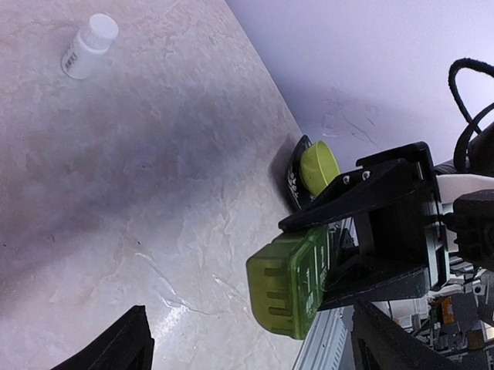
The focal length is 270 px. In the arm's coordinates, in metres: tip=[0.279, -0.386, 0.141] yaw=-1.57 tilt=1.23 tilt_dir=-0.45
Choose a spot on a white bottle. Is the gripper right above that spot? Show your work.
White bottle: pixel (93, 40)
Where the gripper would land: (110, 319)
Offset right in the picture ~ -0.096 m
Offset up in the picture ~ 0.183 m
Picture right, in the arm's axes = (cos(yaw), sin(yaw)) = (cos(-1.57), sin(-1.57)) = (0.001, -1.000)
Picture up, in the arm's axes = (-sin(yaw), cos(yaw)) = (1.000, 0.001)
Move = offset right * picture right + offset up * picture up = -0.096 * (0.001, -1.000) + 0.183 * (1.000, 0.001) = (0.183, 0.096) m
Target = tip + move = (0.279, -0.386) + (0.183, 0.096) = (0.462, -0.290) m
Length of the move = sqrt(0.183**2 + 0.096**2) = 0.207 m
Lined up (within 0.02 m)? 0.207 >= 0.02, so no
